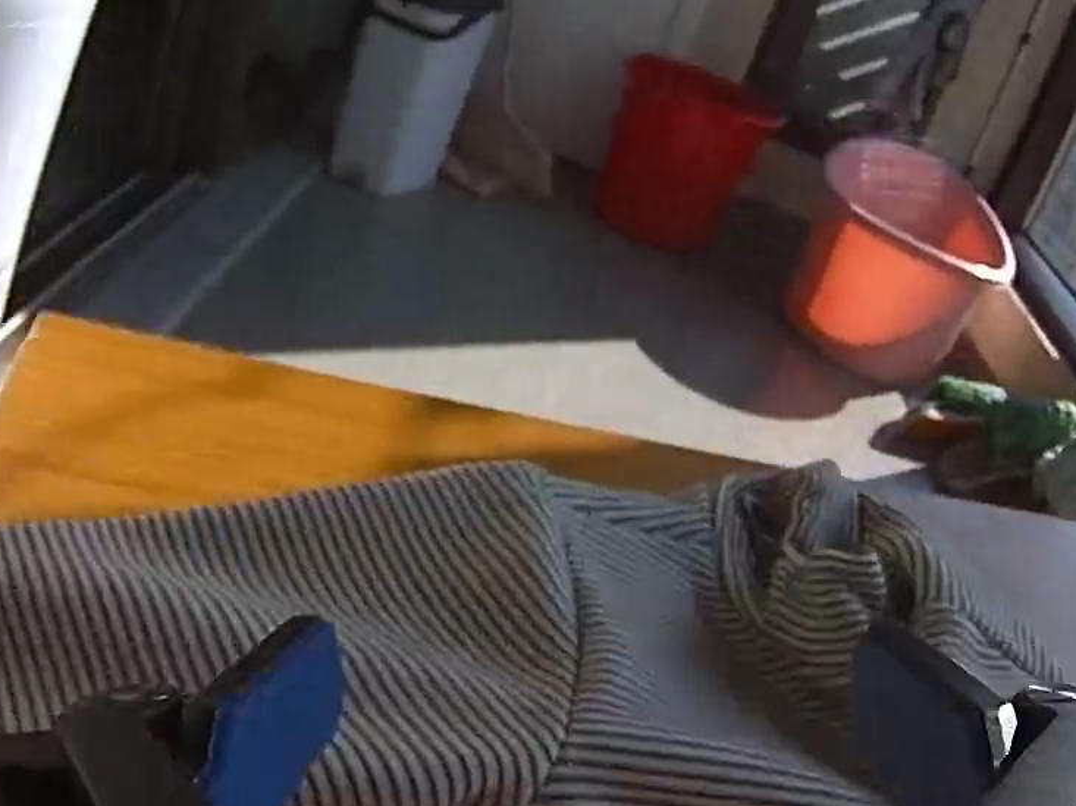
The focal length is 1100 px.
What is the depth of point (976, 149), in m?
2.462
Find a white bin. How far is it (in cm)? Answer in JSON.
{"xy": [429, 21], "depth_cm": 199.2}
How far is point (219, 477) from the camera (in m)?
0.329
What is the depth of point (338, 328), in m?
1.696
